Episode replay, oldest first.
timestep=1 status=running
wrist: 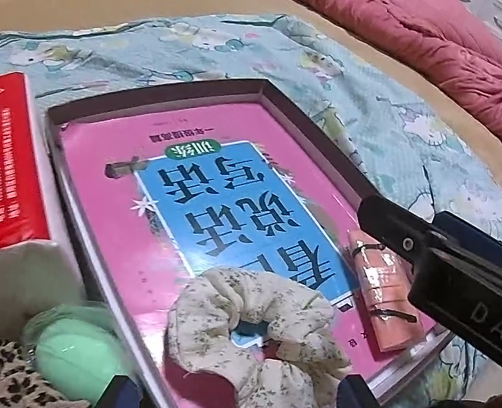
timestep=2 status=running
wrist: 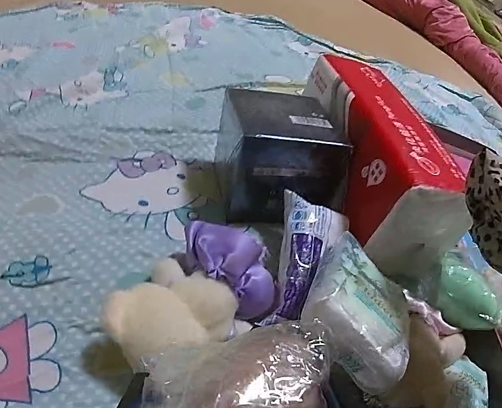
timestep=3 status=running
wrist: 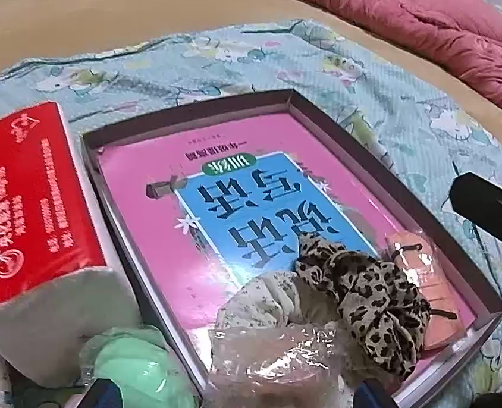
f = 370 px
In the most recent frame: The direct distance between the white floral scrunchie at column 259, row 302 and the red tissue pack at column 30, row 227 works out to 132 millimeters.
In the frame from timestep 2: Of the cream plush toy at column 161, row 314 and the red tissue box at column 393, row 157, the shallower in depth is the cream plush toy.
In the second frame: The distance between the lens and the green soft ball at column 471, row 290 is 193 millimeters.
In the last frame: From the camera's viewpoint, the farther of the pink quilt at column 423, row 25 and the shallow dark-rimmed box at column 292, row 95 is the pink quilt.
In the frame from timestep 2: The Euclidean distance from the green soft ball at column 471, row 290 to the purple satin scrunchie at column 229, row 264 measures 150 millimeters.
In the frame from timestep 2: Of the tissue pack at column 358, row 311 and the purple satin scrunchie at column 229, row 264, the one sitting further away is the purple satin scrunchie.
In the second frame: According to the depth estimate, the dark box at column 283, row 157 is 229 millimeters from the camera.
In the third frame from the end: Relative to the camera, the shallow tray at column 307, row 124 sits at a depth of 347 millimeters.
